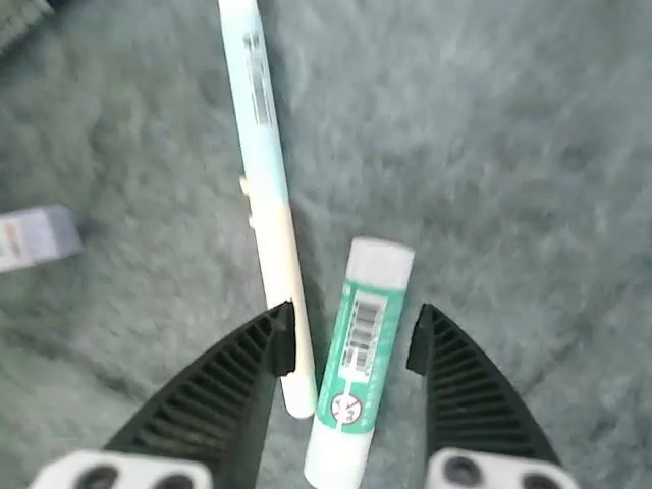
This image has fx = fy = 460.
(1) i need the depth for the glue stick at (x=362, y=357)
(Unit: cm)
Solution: 14.3
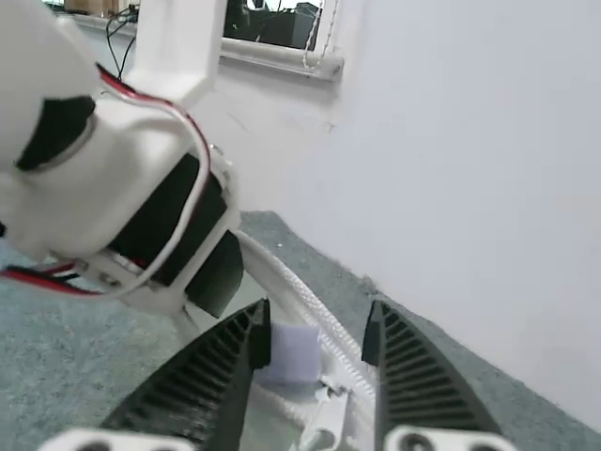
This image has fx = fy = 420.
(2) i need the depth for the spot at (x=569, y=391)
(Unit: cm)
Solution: 41.7
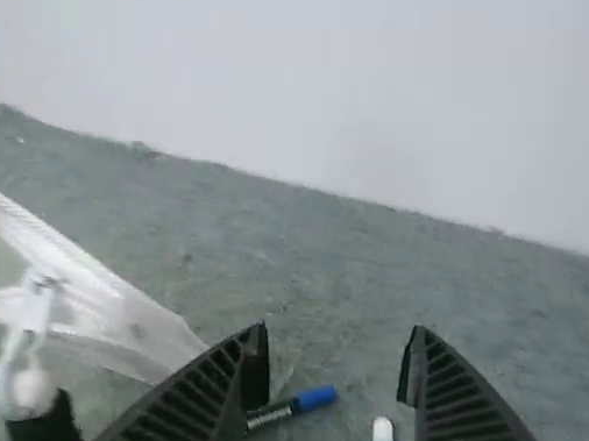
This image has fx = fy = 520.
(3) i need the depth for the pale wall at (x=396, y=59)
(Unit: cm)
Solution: 48.2
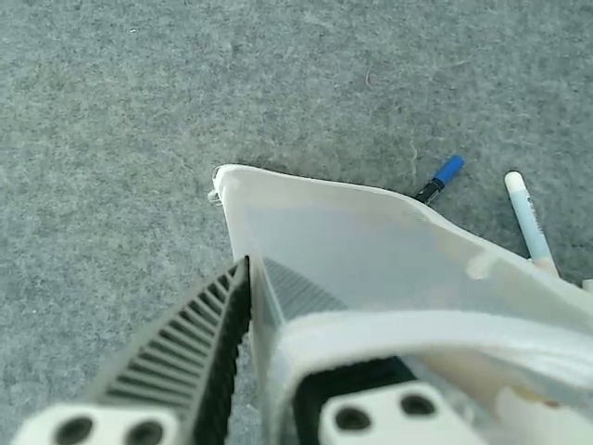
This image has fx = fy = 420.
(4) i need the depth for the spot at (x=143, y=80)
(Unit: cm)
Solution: 29.6
